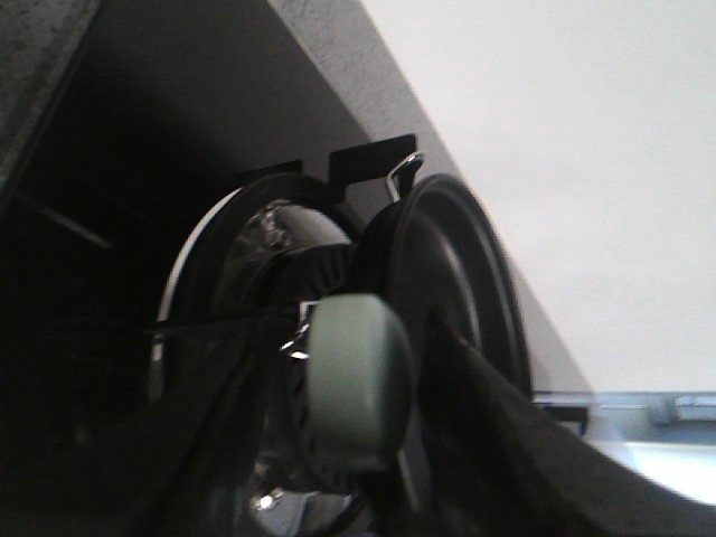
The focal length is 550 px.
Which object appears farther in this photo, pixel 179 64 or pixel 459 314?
pixel 459 314

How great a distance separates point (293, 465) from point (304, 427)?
0.016m

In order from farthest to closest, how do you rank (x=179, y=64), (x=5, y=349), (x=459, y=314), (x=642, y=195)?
(x=642, y=195) → (x=459, y=314) → (x=179, y=64) → (x=5, y=349)

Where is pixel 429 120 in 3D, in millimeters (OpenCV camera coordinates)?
(63, -111, 494)

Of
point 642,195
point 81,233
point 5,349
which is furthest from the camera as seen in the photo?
point 642,195

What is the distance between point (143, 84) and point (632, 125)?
0.401 meters

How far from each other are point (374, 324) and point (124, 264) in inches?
4.61

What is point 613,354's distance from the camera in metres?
0.954

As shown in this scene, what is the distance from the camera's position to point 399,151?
26.8 cm

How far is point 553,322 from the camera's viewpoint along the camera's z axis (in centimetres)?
86.8

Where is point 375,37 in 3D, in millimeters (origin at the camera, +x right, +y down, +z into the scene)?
(12, -154, 410)

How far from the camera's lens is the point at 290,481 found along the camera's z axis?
0.713 ft

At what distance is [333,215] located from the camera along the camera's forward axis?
290 millimetres

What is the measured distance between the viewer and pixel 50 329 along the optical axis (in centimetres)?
16.3

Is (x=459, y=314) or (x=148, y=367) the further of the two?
(x=459, y=314)

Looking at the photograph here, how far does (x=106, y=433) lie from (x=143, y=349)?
4.80 inches

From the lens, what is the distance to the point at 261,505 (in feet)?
0.696

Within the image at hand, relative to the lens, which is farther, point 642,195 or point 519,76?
point 642,195

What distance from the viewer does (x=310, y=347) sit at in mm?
104

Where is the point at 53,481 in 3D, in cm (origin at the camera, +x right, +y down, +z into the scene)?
(-3.4, 2.7, 6.2)

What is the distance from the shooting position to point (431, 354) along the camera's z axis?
115 mm

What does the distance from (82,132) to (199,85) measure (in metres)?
0.065

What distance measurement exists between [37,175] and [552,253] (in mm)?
611
